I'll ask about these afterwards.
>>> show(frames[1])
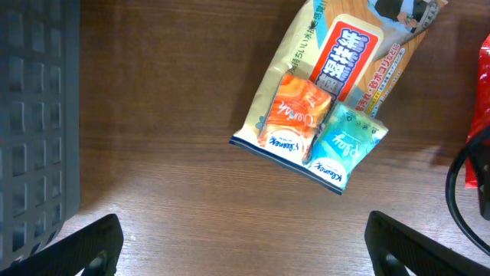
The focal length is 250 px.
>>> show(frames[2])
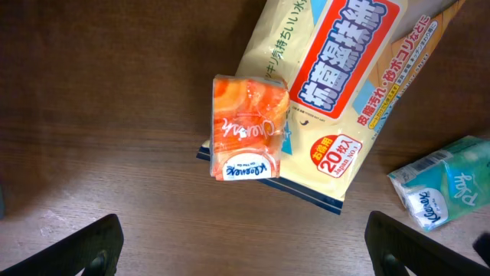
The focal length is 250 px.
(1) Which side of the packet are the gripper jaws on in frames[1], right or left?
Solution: left
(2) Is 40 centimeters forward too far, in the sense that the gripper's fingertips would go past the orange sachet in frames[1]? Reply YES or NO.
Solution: YES
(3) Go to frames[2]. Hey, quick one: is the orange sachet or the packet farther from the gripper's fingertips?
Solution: packet
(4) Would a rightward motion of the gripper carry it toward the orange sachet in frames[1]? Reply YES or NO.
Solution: YES
